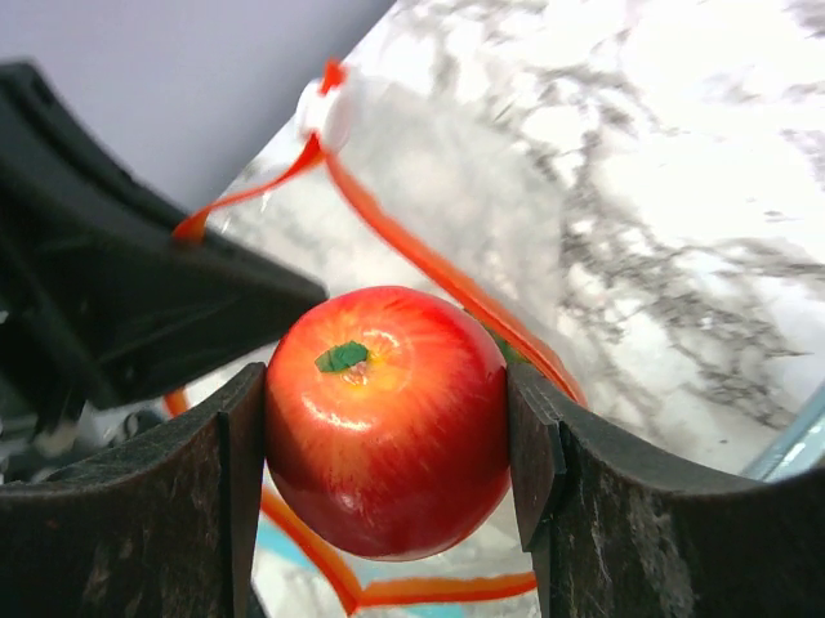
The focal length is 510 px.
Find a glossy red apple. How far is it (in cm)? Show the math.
Position in the image: (388, 388)
Edge pixels: (382, 286), (391, 560)
Apparent size = √((391 − 382)² + (560 − 286)²) = 274 px
Physical size ≈ 7.1 cm
Distance from the camera = focal length × physical size ÷ apparent size = 510 × 7.1 ÷ 274 = 13.2 cm
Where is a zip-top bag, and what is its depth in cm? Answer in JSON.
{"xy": [451, 193], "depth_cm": 45.0}
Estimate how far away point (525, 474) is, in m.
0.119
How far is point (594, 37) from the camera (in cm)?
43.4
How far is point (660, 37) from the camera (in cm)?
40.8
